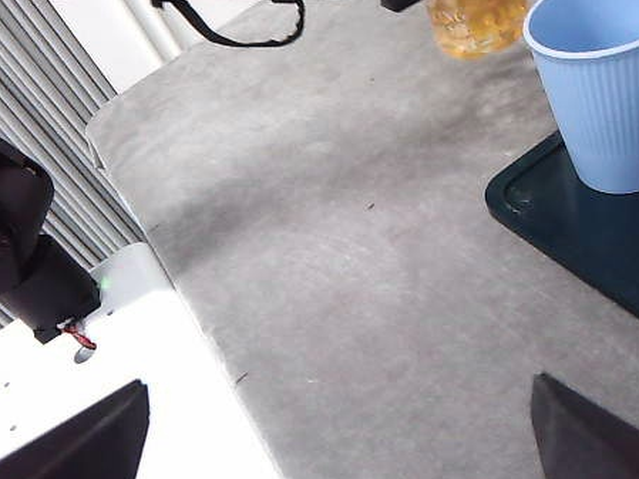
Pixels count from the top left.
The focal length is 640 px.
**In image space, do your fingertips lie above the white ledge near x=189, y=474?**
Yes.

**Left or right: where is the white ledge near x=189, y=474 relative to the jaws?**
I'd say left.

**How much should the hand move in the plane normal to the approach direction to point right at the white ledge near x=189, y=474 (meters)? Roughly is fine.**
Shift 0.09m left and 0.18m down.

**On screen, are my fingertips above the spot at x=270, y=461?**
Yes.

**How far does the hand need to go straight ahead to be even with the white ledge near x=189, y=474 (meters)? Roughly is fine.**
About 0.19m along the axis.

